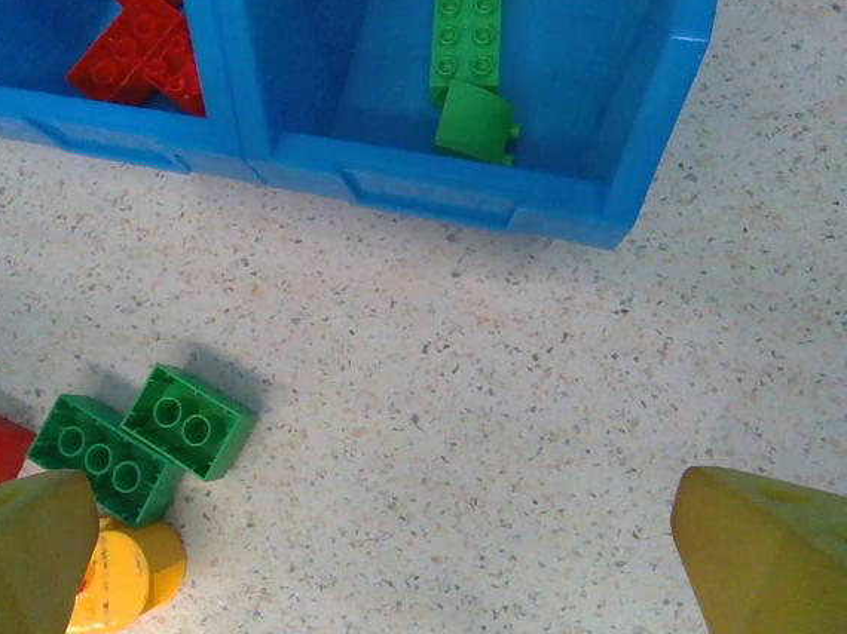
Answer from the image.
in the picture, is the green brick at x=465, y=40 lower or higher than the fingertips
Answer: Higher.
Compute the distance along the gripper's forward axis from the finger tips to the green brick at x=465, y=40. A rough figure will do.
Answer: 0.22 m.
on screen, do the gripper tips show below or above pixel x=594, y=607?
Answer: Above.
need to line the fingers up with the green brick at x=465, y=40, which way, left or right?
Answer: Right.
